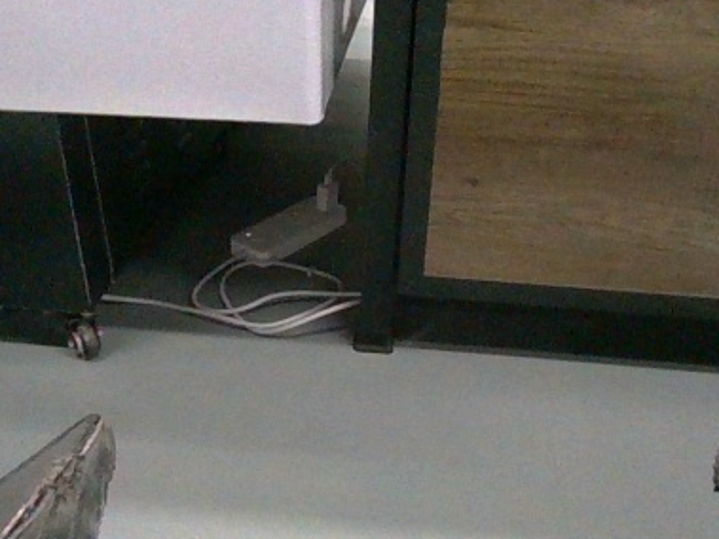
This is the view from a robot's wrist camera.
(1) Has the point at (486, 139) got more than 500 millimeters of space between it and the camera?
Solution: yep
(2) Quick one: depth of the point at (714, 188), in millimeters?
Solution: approximately 865 millimeters
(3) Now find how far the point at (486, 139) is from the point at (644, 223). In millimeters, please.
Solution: approximately 209 millimeters
